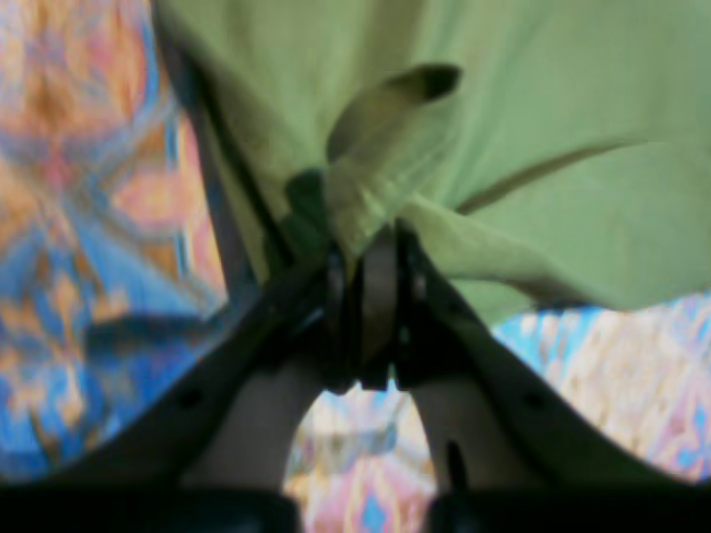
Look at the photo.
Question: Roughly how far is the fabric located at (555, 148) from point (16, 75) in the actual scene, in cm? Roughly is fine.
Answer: Roughly 26 cm.

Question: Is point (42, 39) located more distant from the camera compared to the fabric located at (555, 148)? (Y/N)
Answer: N

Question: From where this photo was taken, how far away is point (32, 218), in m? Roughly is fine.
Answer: Depth: 0.17 m.

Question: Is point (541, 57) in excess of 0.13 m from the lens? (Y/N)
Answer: Y

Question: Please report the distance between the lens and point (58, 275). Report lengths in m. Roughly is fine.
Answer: Its depth is about 0.18 m.

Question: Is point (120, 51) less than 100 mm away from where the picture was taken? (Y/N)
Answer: N

